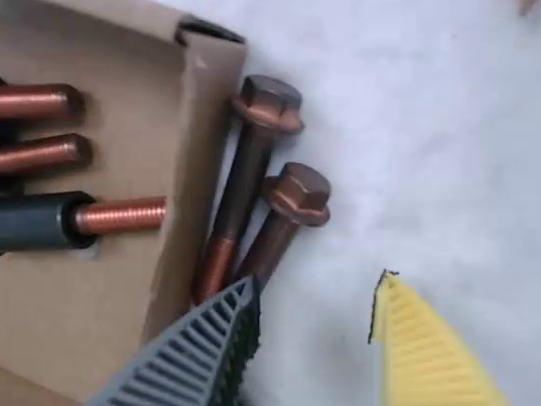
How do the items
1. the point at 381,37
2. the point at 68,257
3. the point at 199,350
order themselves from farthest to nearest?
the point at 68,257 > the point at 381,37 > the point at 199,350

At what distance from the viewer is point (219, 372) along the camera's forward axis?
0.313 ft

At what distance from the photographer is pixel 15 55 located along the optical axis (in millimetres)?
173

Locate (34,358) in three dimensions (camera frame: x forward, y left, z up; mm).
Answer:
(207, 106, -70)

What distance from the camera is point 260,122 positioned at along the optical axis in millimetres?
141

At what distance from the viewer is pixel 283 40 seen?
0.469 ft

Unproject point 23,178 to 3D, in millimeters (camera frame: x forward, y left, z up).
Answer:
(187, 99, 10)

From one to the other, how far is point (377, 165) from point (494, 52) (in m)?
0.046

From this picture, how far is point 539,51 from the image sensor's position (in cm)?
12.8

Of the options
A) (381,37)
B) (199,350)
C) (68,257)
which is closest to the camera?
(199,350)

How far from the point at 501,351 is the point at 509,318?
0.50 inches

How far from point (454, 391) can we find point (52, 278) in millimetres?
165

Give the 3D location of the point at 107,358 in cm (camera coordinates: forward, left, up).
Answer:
(19.7, 7.0, -6.7)

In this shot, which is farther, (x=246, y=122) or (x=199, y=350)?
(x=246, y=122)

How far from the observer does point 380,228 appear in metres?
0.152

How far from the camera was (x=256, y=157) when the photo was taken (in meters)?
0.151

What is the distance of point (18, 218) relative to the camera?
0.552 feet

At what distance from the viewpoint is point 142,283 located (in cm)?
18.3

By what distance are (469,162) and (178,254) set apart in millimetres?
97

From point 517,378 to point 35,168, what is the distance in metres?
0.190

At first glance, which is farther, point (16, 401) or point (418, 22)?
point (16, 401)

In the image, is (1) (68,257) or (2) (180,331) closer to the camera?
(2) (180,331)

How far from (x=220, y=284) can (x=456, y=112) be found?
98mm
